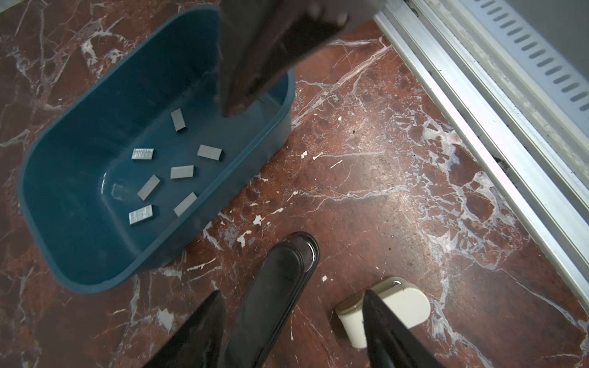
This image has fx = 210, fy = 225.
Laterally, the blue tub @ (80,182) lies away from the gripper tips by 226 mm left.
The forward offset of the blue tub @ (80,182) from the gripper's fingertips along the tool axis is 140 mm.
